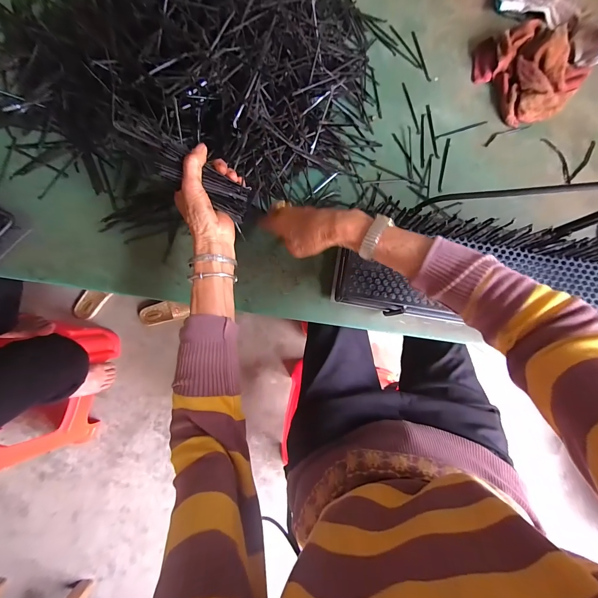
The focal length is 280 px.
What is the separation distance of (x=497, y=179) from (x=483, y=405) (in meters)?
0.416

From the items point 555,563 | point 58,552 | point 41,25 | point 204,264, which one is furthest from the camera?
point 58,552

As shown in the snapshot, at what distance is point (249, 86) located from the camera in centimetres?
43.4

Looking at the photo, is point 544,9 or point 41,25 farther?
point 544,9

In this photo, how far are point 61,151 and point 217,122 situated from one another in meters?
0.275

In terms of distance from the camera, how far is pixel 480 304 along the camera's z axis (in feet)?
0.938

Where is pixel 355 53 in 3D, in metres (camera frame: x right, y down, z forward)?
(0.106, -0.461, 0.532)

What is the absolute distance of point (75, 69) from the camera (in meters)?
0.455

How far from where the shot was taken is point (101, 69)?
43.4 cm

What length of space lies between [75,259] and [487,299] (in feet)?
1.926

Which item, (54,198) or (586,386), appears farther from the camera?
(54,198)

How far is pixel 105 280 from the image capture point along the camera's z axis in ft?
1.550

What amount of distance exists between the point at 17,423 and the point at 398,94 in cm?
145.8

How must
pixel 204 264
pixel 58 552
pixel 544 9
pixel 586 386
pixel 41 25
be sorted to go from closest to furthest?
pixel 586 386 → pixel 204 264 → pixel 41 25 → pixel 544 9 → pixel 58 552

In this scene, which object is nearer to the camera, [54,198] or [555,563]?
[555,563]

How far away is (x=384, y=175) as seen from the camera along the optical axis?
51.5 cm

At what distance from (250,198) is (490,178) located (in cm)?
44.2

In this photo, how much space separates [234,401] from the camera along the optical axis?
1.065 feet

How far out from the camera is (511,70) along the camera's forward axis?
0.536 m

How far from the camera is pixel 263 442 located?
1016 mm

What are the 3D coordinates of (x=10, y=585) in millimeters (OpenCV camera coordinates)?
(-957, 949, 942)

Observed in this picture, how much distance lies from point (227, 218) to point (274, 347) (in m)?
0.723

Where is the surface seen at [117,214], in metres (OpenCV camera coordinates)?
(-0.304, -0.142, 0.477)
